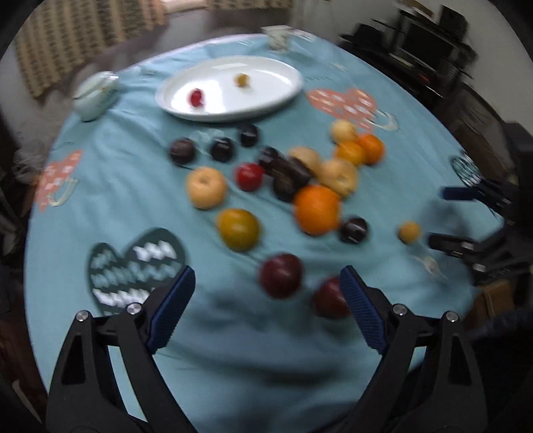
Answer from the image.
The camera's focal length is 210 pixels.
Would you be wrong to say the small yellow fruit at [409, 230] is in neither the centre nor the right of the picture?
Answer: yes
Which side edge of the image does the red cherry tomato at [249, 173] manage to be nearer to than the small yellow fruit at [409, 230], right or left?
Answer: left
